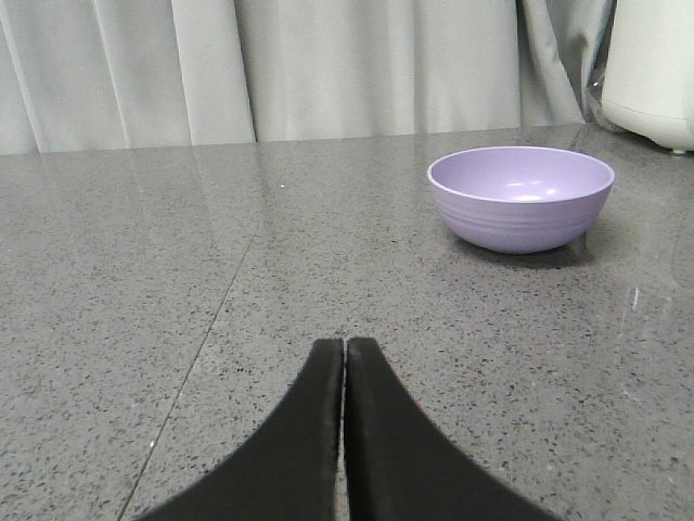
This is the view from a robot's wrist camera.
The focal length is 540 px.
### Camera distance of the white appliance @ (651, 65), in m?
about 0.600 m

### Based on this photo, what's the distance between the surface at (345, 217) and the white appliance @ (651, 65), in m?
about 0.385 m

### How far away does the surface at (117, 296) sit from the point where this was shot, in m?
about 0.399 m

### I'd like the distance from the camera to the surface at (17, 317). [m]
about 0.382 m

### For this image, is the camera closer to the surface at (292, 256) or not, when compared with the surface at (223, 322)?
no

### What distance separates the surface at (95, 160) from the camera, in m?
about 0.762 m

